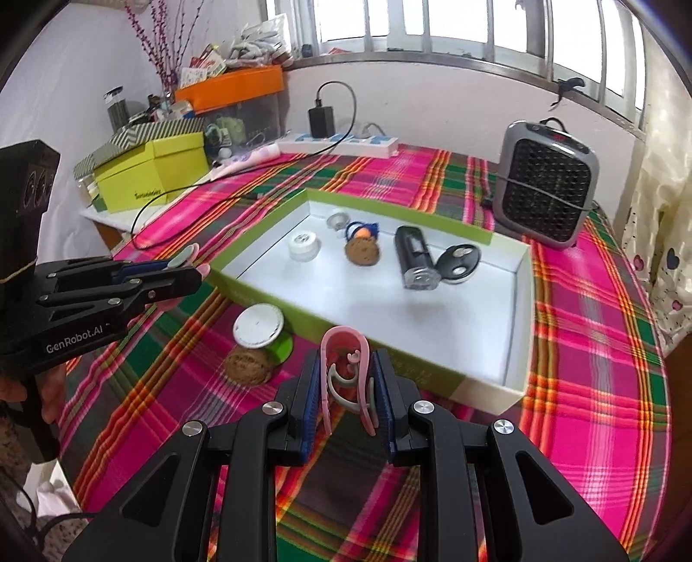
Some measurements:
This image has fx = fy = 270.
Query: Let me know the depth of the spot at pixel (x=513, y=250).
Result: About 205 millimetres
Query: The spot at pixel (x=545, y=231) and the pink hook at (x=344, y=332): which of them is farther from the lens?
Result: The spot at pixel (x=545, y=231)
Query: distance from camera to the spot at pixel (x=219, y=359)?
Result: About 182 millimetres
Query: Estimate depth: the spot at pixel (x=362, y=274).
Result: About 230 millimetres
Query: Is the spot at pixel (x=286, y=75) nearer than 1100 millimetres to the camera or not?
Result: Yes
